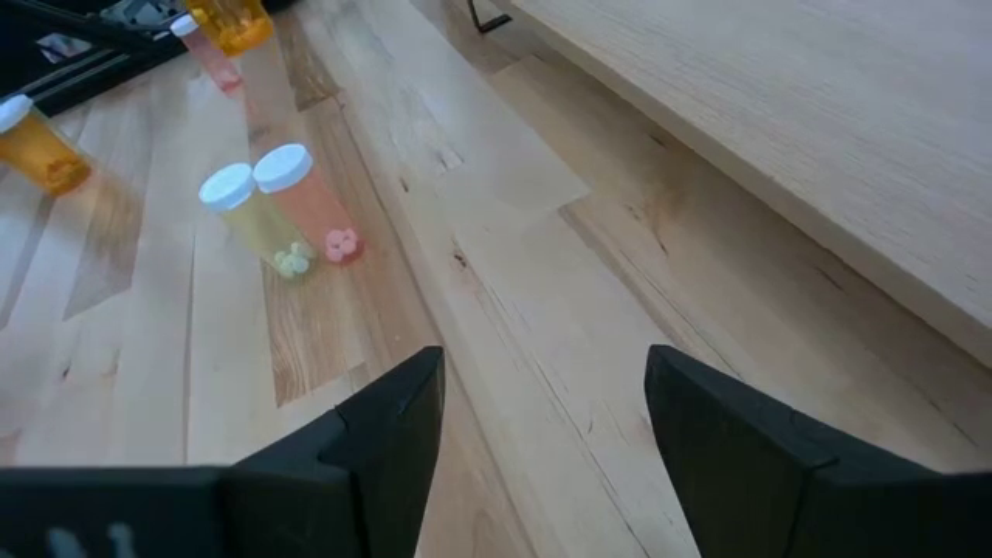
Query: More than 40 mm wide: is that true of the pink medicine bottle at pixel (287, 177)? Answer yes or no.
Result: no
Query: Give the true size of the pink medicine bottle at pixel (287, 177) along its longest axis. Report lengths in mm.
Result: 63
Query: How much distance separates the camera from the pink medicine bottle at pixel (287, 177), in mm?
Result: 223
Query: Measure how far the pink medicine bottle at pixel (287, 177) and the yellowish bottle at pixel (39, 152) are from each other. Report lengths in mm.
Result: 350
